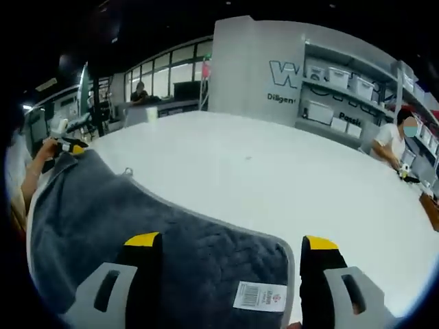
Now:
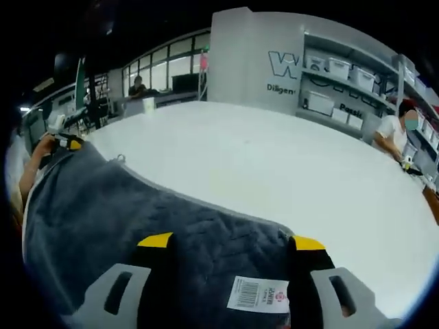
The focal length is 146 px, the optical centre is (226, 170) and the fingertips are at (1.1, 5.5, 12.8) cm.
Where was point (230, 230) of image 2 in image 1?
[234, 243]
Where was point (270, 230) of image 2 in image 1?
[269, 243]
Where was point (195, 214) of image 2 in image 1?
[204, 230]
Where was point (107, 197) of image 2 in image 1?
[119, 210]
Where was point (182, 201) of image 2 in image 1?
[191, 216]
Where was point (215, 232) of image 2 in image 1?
[221, 245]
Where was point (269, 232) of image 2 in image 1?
[268, 245]
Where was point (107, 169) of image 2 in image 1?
[116, 184]
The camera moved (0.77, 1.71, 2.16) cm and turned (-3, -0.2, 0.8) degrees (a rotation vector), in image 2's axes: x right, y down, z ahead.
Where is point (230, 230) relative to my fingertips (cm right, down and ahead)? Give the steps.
Match in image 1: (234, 243)
Lens distortion: small
Corrected for the turn = (234, 243) rotated by (3, 0.2, -0.8) degrees = (235, 234)
Parallax in x = 235 − 230 = 5 px, too small to triangulate
Depth ≈ 13.7 cm
Right of the camera ≈ 0.3 cm
Down from the camera ≈ 6.0 cm
Offset = (right, down, depth) − fingertips = (0.3, 6.0, 13.7) − (1.1, 5.5, 12.8) = (-0.8, 0.5, 0.9) cm
Is that point where the fingertips would close? maybe
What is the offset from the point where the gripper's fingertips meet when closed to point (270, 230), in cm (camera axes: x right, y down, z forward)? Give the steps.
Match in image 1: (269, 243)
Lens distortion: too large to triangulate
Depth ≈ 13.7 cm
Right of the camera ≈ 4.6 cm
Down from the camera ≈ 6.2 cm
Offset = (right, down, depth) − fingertips = (4.6, 6.2, 13.7) − (1.1, 5.5, 12.8) = (3.5, 0.7, 0.9) cm
Is that point where the fingertips would close? maybe
